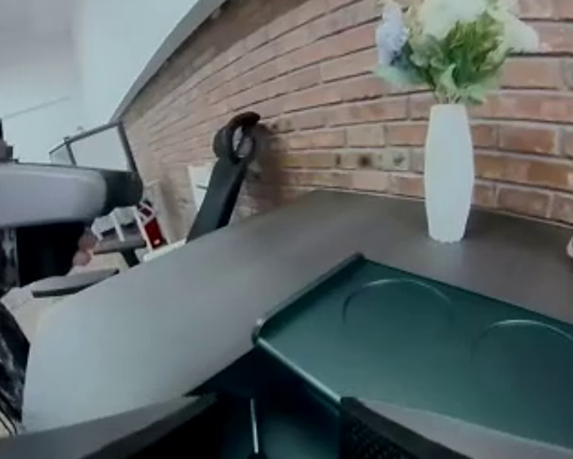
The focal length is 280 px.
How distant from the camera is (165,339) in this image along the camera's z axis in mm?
301

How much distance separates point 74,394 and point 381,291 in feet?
1.12

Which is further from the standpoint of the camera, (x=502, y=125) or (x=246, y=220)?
(x=246, y=220)

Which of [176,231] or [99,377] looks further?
[176,231]

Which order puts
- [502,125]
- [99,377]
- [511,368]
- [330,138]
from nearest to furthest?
[511,368] → [99,377] → [502,125] → [330,138]

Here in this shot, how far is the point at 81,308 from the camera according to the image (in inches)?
15.87

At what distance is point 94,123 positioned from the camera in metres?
2.86

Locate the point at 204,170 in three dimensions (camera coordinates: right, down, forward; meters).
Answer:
(-0.416, -0.303, 1.369)

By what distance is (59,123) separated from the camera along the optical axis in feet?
9.00

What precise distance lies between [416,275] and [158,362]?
28.0 cm

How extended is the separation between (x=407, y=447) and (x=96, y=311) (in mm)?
484

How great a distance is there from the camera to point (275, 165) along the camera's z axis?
3.203 feet

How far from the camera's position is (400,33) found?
307 mm

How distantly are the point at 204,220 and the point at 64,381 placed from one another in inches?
28.44

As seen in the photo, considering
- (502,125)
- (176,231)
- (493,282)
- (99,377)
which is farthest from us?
(176,231)

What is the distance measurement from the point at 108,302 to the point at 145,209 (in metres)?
1.77

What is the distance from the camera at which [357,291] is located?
0.746 feet

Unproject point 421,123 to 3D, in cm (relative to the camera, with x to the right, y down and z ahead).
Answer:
(28.9, -23.1, 55.3)

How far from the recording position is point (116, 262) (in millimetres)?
2438

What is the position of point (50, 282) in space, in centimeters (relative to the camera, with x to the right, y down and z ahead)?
(-61.4, 12.4, 57.2)

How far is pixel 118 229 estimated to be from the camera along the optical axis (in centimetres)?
287.0

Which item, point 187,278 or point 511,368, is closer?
point 511,368

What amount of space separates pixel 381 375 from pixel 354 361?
20 mm
